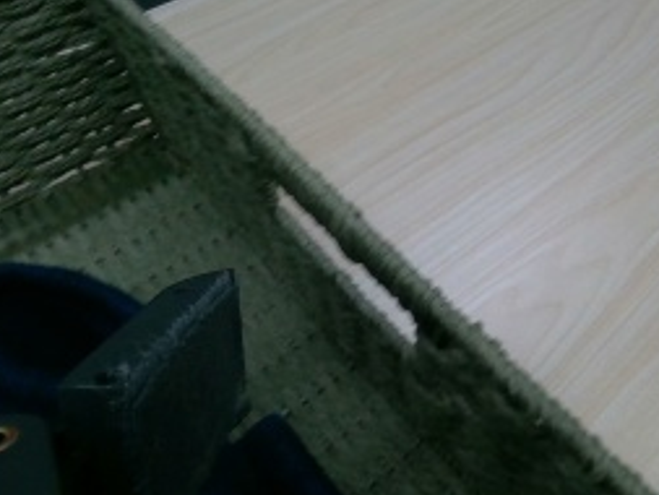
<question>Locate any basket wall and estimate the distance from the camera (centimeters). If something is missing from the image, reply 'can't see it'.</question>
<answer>378,277, 16 cm</answer>
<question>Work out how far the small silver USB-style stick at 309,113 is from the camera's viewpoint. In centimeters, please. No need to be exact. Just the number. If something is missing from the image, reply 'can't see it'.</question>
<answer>can't see it</answer>
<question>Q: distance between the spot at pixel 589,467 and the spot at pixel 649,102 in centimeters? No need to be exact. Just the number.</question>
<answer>32</answer>
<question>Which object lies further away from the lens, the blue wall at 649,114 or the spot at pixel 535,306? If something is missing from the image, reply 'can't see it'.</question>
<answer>can't see it</answer>
